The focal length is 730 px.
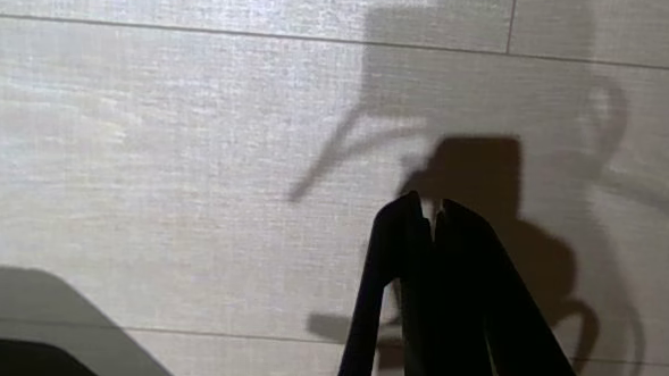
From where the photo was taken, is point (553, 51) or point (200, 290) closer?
point (553, 51)

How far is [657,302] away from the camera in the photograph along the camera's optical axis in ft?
1.548

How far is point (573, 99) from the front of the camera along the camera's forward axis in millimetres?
438

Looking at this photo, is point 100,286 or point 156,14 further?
point 100,286

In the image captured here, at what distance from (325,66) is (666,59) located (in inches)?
7.91

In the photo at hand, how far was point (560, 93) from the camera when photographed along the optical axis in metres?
0.437

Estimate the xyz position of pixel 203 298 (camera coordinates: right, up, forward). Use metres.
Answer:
(-0.086, -0.073, 0.486)

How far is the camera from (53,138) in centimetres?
46.0

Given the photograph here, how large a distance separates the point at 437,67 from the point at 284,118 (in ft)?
0.316

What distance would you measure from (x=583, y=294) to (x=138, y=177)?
11.62 inches

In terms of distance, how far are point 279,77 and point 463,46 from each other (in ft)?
0.359

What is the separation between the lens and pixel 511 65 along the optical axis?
43.4 cm

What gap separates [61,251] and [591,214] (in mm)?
339

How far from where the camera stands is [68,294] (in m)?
0.490

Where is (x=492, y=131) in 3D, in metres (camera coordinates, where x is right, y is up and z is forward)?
(0.096, 0.034, 0.446)

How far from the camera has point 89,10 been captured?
438 mm

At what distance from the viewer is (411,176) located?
1.496 feet

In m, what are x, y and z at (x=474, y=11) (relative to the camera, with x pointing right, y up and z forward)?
(0.081, 0.101, 0.427)

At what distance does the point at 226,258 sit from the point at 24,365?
0.164 metres

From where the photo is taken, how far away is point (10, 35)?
17.45 inches
